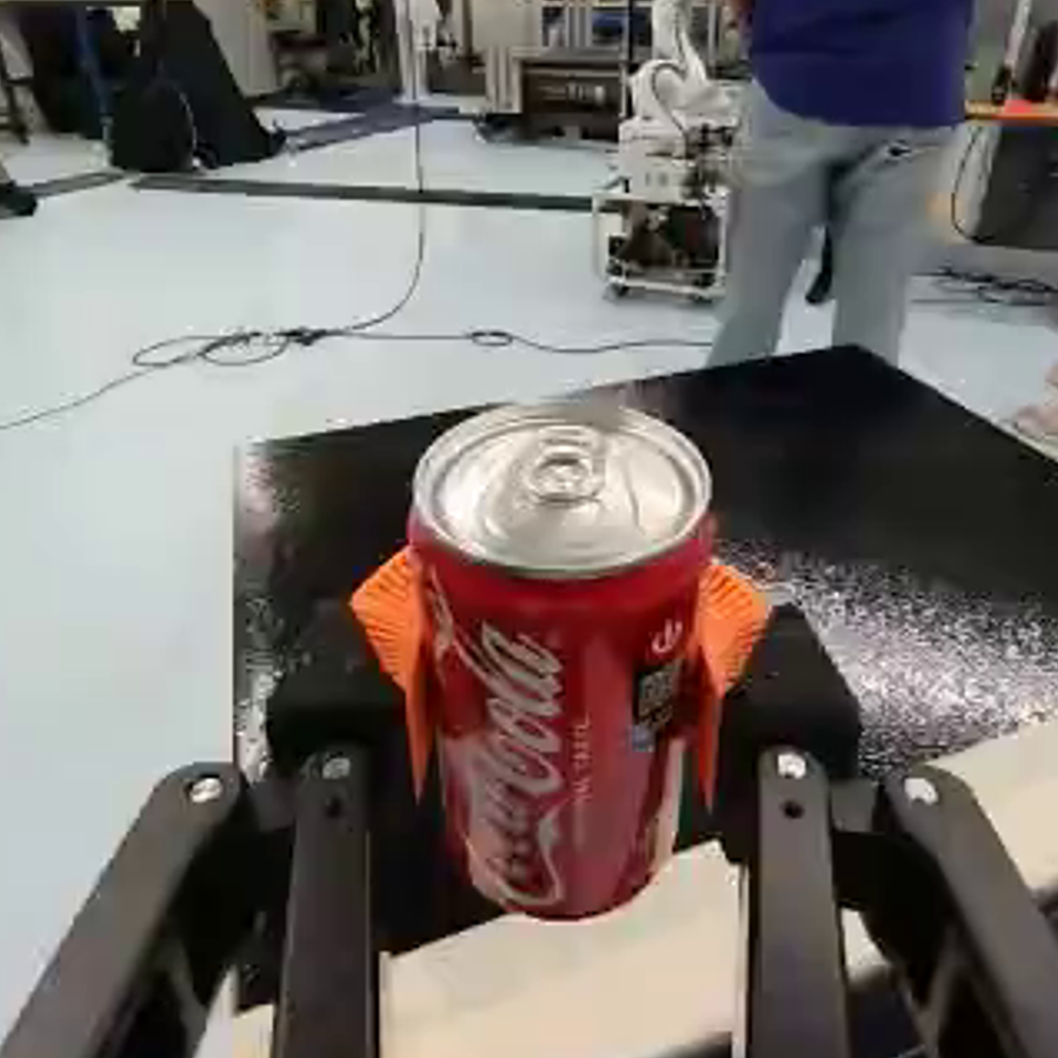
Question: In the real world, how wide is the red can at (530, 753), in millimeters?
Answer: 49

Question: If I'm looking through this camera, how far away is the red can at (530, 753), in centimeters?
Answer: 15.2

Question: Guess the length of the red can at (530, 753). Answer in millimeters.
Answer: 113

